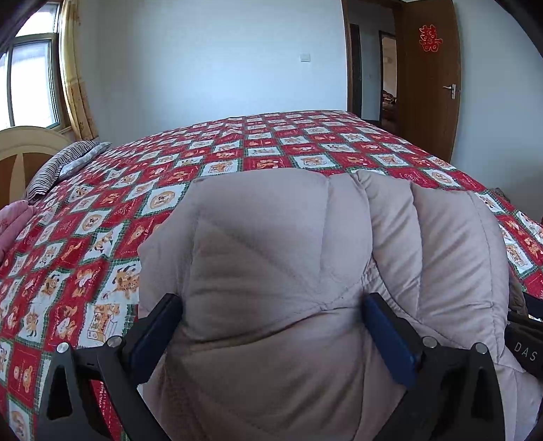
The actual distance between the spot at <284, 65> and the spot at <153, 167> is close to one hundred eighty centimetres.
The spot at <175, 361> has a depth from the camera of eight centimetres.
Looking at the spot at <153, 167> and the spot at <178, 332>, the camera sits closer to the spot at <178, 332>.
The spot at <284, 65> sits one hundred sixty-seven centimetres from the camera.
From the lens, the spot at <158, 123> is about one hundred seventy-nine centimetres away.
The spot at <121, 273> sits twenty-two centimetres from the camera.
The photo places the spot at <238, 300> at a depth of nine centimetres.
